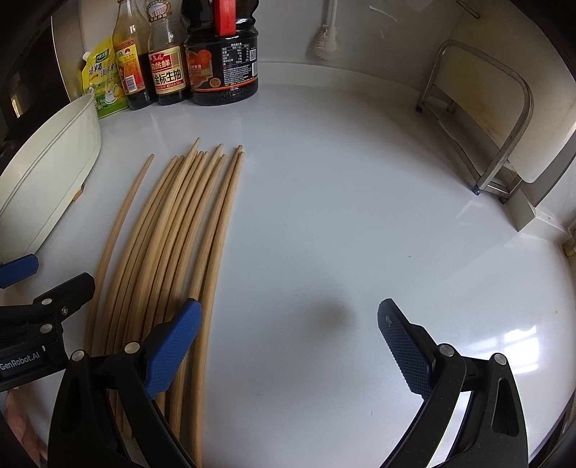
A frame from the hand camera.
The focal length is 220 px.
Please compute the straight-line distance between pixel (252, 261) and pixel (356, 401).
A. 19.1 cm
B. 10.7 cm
B.
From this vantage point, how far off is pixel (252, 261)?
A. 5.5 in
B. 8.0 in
A.
